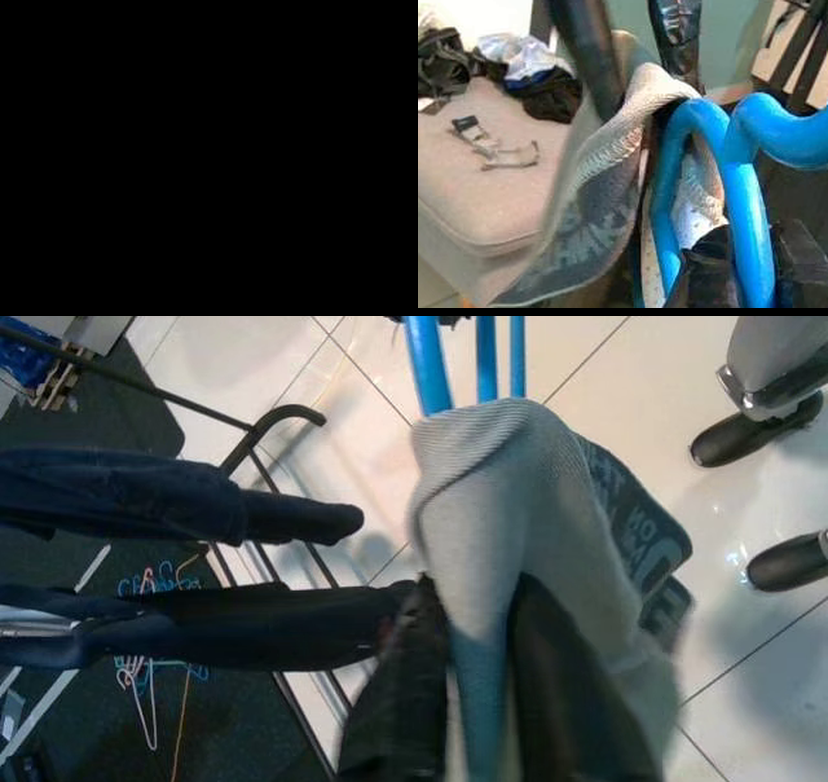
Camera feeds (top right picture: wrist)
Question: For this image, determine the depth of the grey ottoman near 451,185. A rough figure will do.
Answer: Approximately 905 mm.

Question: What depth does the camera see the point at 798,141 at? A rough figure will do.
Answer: I'd say 71 mm.

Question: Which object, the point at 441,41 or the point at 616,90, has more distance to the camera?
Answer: The point at 441,41.

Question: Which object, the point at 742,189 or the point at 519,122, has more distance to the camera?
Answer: That would be the point at 519,122.

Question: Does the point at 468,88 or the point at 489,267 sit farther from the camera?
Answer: The point at 468,88 is deeper.

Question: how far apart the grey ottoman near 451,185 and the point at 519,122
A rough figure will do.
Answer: Roughly 199 mm in a straight line.

